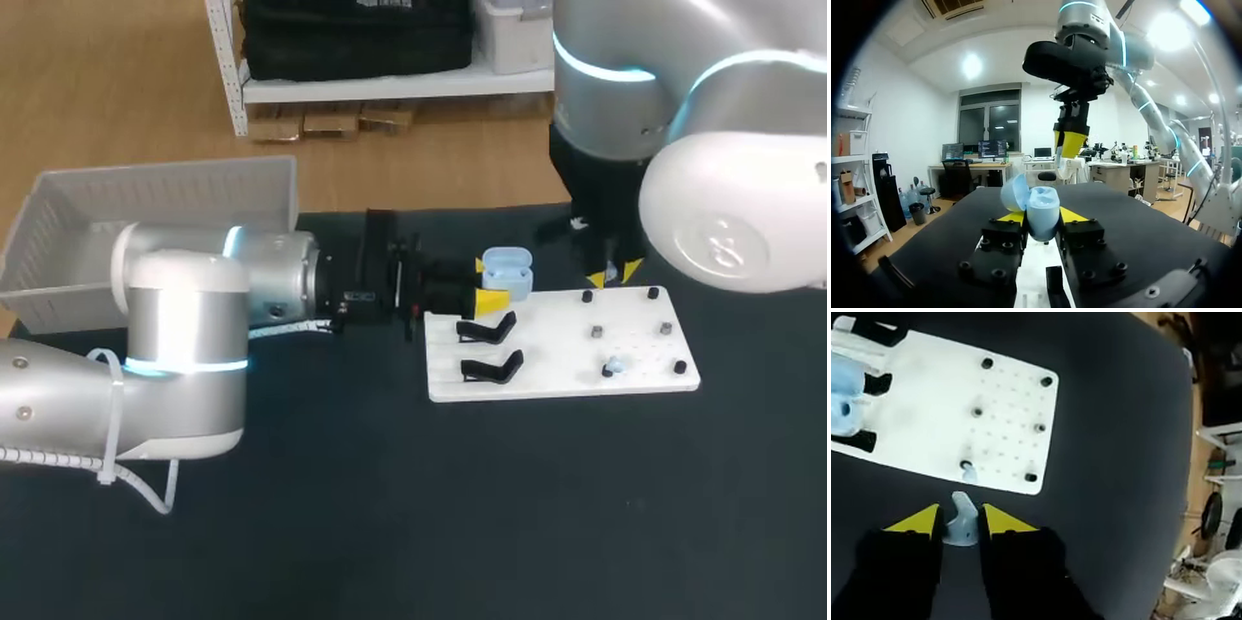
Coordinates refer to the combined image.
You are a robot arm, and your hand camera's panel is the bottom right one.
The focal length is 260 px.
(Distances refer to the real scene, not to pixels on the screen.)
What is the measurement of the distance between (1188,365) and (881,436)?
2.063 ft

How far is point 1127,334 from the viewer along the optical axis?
0.400 meters

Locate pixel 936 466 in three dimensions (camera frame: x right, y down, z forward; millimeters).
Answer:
(-108, 3, 265)

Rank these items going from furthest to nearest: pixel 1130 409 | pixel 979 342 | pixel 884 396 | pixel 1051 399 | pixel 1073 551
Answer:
1. pixel 1130 409
2. pixel 1073 551
3. pixel 1051 399
4. pixel 979 342
5. pixel 884 396

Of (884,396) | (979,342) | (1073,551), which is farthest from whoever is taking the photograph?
(1073,551)

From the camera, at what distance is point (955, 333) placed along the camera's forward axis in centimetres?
27.0

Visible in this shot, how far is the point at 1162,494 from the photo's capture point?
445 mm

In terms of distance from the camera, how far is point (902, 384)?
0.242m

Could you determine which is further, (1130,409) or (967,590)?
(1130,409)

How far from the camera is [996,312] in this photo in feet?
0.959

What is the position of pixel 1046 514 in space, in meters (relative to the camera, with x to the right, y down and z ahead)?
(0.014, 0.062, 0.333)

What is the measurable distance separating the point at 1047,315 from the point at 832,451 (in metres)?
0.337

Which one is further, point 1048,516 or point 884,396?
point 1048,516

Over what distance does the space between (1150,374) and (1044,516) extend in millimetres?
316

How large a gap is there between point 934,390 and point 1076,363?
20.4 centimetres

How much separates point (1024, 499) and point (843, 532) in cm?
21.9

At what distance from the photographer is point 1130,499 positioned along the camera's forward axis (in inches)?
15.89

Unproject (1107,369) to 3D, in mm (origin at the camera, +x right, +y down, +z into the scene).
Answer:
(119, -143, 375)

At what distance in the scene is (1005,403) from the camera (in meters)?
0.298

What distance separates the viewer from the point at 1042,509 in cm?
33.0

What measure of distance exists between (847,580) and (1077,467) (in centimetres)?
32.9

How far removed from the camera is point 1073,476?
0.349 metres

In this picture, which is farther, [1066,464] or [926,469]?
[1066,464]
